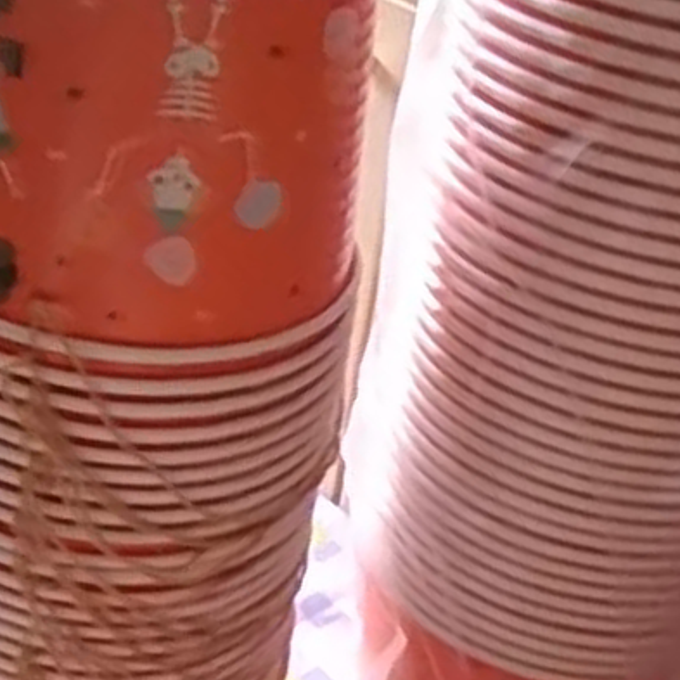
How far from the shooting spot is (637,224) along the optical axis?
0.407 m

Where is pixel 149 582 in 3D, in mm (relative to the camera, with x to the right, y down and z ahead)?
(-65, 83, 419)

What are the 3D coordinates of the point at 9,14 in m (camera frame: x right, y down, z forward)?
(-0.090, -0.087, 0.345)

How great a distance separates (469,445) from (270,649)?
0.116m

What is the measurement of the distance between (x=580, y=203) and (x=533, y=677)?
201 millimetres

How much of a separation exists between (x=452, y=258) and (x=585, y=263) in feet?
0.194

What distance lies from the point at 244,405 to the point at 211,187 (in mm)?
76

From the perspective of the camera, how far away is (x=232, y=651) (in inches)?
18.32

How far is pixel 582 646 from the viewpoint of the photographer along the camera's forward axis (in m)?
0.487

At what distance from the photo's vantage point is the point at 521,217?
1.349ft

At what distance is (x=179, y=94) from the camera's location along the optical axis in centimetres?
34.7

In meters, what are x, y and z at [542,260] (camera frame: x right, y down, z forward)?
(0.066, -0.025, 0.416)

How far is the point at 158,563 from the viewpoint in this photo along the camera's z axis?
417 millimetres

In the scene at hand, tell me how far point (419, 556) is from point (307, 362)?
119mm

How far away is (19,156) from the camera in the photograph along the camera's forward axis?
357 millimetres

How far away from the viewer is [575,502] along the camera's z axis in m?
0.454

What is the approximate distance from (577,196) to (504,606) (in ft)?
0.564

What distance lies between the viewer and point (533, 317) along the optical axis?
0.427 m
